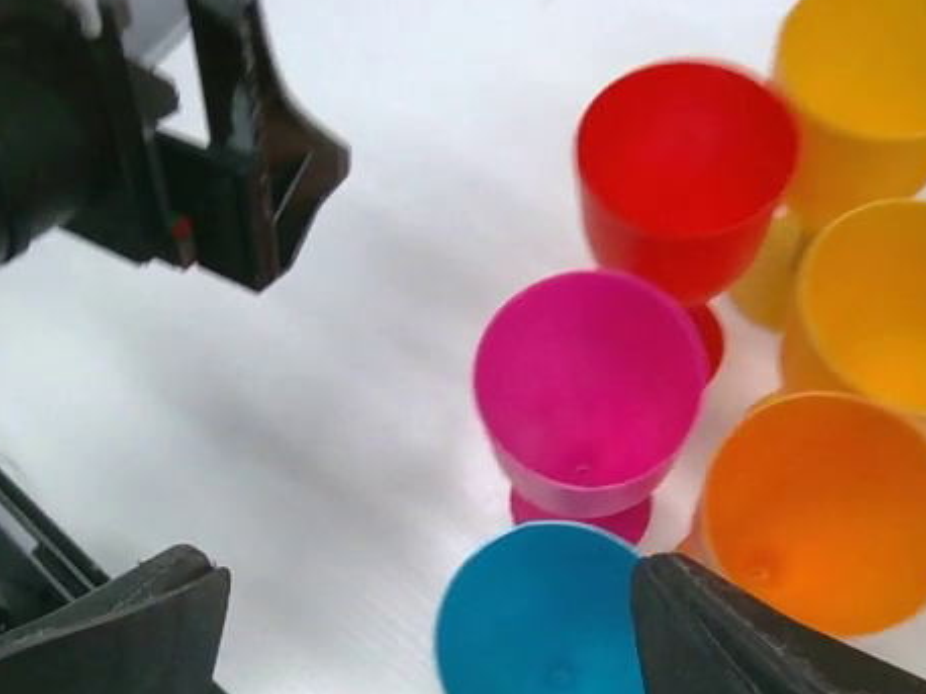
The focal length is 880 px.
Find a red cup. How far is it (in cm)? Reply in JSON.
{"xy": [688, 130], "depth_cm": 36.2}
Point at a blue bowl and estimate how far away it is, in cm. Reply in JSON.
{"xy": [532, 626], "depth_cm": 32.2}
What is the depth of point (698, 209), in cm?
37.3
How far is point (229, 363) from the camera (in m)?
0.521
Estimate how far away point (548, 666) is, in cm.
32.4
